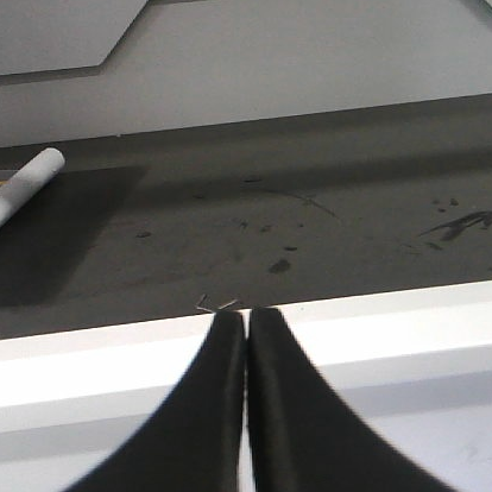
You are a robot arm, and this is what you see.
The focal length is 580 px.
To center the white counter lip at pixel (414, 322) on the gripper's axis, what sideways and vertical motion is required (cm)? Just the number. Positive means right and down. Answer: [10.8, 13.5]
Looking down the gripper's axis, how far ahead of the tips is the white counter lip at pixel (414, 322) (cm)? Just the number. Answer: 21.0
